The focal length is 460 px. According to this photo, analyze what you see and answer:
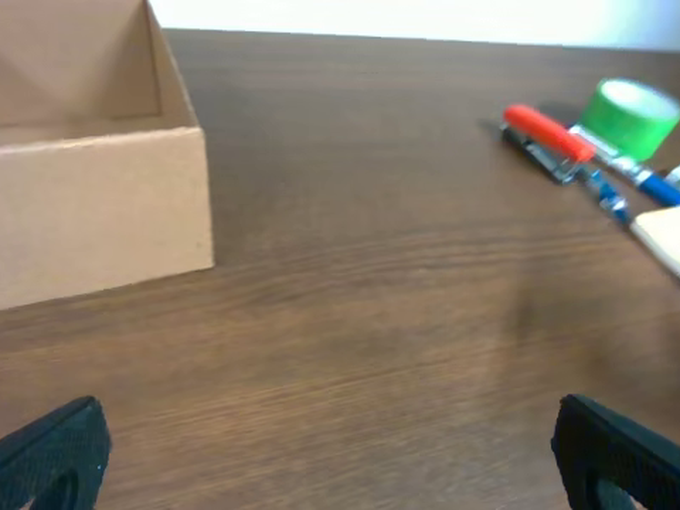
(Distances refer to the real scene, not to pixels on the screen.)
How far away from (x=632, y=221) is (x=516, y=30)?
417 millimetres

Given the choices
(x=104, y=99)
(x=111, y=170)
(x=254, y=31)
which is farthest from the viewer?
(x=254, y=31)

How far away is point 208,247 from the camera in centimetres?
27.9

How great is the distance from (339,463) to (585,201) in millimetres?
343

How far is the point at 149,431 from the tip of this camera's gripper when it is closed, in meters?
0.162

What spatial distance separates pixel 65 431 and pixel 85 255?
7.49 inches

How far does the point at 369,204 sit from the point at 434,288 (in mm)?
92

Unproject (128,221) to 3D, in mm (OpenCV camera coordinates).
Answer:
(-112, -18, 242)

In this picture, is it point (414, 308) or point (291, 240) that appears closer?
point (414, 308)

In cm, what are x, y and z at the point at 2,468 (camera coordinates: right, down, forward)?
(-4.9, 3.1, 6.5)

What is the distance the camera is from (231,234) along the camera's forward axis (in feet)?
1.049

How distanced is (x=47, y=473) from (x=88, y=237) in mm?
188

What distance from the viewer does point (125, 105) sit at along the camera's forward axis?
0.381m

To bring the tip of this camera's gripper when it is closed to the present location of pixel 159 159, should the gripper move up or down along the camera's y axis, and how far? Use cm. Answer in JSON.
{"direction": "up", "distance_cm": 8.0}

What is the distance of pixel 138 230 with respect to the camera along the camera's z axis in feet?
0.814

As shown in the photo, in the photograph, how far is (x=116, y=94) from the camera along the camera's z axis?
1.218 ft

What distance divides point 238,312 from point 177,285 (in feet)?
0.138

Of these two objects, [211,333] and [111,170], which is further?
[211,333]

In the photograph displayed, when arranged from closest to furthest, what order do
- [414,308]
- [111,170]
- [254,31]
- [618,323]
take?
[111,170] < [414,308] < [618,323] < [254,31]

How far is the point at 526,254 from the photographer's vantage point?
360 mm

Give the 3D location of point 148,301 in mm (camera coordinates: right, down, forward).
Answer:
(-113, 27, 271)

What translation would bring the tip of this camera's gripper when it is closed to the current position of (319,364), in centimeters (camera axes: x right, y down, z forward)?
(-1.0, 2.8, 16.6)

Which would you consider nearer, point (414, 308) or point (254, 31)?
point (414, 308)

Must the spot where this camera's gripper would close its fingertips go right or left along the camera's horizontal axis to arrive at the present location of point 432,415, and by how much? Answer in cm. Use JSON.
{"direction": "right", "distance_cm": 5.2}

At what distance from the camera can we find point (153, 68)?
0.368 m

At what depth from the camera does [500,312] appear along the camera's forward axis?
1.028 feet

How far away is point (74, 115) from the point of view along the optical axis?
14.57 inches
